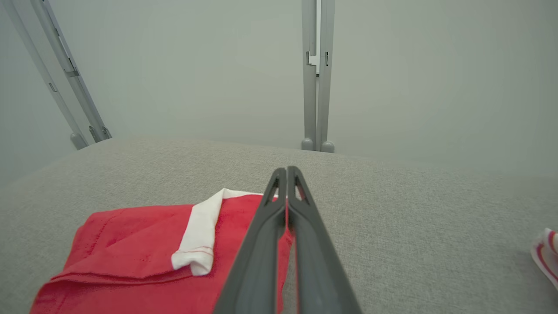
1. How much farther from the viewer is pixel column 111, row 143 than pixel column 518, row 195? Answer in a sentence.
Compared with pixel column 518, row 195, pixel column 111, row 143 is farther from the lens by 243mm.
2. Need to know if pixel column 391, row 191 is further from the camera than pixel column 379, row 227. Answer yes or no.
Yes
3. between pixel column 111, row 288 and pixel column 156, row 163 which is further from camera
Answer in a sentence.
Checking pixel column 111, row 288 against pixel column 156, row 163, the farther from the camera turns out to be pixel column 156, row 163.
